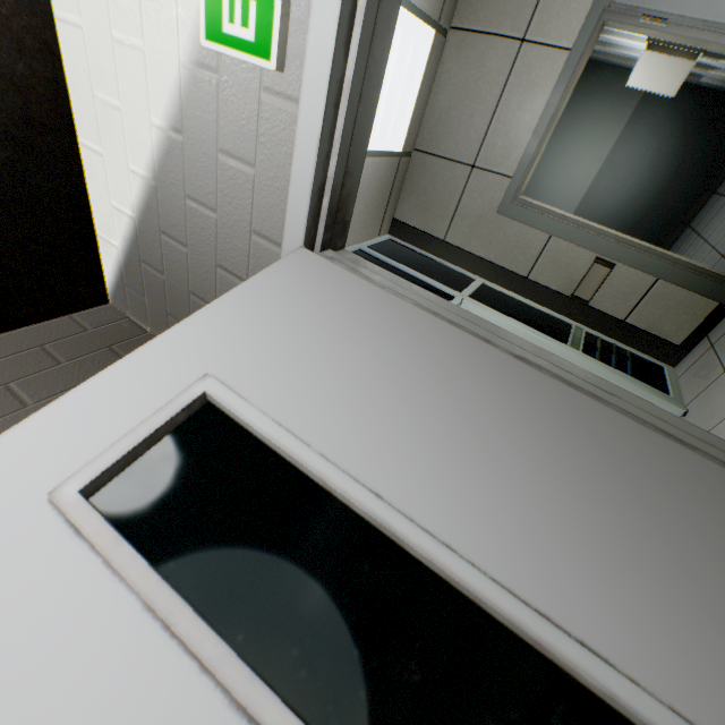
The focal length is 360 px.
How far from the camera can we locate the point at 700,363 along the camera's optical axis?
3092 millimetres

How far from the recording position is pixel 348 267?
44.4 inches

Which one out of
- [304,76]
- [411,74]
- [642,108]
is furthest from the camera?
[642,108]

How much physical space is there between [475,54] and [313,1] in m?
3.41

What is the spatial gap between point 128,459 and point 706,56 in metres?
6.09

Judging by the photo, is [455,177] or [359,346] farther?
[455,177]

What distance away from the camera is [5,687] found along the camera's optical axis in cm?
44

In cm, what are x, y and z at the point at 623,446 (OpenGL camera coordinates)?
(54, -18, -75)

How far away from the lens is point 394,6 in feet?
3.01

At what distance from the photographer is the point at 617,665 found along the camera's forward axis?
0.52 metres

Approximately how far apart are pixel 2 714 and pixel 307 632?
358mm

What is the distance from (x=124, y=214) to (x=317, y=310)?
1.27 meters

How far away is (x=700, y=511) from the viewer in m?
0.68

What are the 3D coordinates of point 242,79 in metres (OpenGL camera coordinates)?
(-0.34, 0.79, -1.02)

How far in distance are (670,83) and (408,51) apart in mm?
3034

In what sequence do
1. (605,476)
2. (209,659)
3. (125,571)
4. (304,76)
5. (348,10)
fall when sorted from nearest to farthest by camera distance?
1. (209,659)
2. (125,571)
3. (605,476)
4. (348,10)
5. (304,76)

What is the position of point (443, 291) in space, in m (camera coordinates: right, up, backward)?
(0.80, 0.70, -3.60)

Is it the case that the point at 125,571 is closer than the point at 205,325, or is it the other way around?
the point at 125,571

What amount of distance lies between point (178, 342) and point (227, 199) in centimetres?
67

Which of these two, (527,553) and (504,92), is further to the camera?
(504,92)

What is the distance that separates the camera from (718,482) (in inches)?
28.5

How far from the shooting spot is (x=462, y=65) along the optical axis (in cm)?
339

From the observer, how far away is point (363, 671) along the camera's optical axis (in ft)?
1.65
